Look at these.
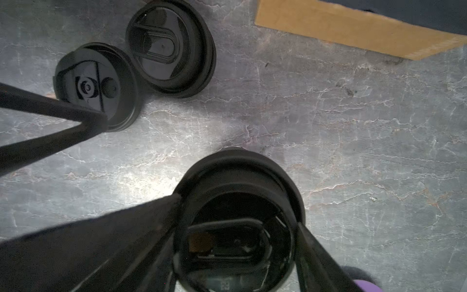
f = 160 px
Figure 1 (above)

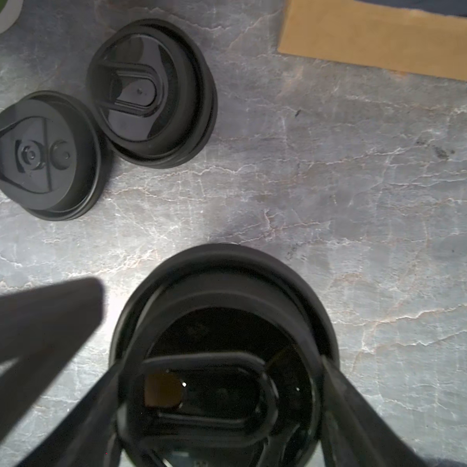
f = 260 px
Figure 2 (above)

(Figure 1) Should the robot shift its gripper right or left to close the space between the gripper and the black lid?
Left
